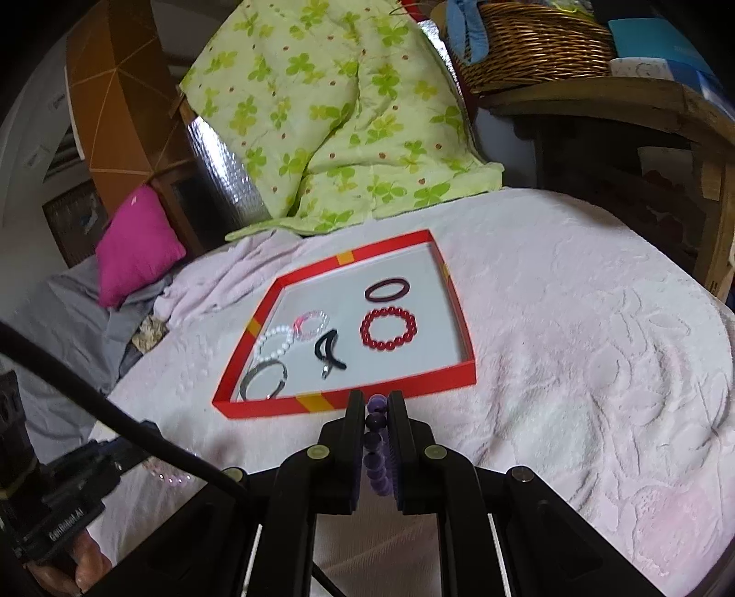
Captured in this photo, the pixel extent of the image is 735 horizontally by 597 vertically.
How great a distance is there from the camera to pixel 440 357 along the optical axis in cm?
24.9

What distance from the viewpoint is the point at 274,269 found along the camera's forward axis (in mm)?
609

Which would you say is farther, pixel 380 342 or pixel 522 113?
pixel 522 113

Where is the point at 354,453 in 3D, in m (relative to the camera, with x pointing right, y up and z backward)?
(-0.006, -0.040, -0.082)

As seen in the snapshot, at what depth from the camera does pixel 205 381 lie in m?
0.362

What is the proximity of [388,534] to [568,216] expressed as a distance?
52.1 centimetres

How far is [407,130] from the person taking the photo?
70.1cm

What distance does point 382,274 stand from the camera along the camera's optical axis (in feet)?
1.282

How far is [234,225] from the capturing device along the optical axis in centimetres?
103.1

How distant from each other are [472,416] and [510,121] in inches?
40.41

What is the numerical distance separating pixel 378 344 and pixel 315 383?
0.075 meters

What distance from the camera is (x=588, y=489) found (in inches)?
4.63

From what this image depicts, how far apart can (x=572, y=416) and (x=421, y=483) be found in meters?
0.165

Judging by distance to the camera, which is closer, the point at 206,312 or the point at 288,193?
the point at 206,312

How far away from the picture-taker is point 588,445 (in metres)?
0.140

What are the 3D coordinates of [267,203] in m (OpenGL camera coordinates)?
(-0.360, 0.413, -0.858)

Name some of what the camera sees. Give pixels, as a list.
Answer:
- purple bead bracelet (375, 448)

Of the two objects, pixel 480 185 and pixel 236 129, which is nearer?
pixel 480 185
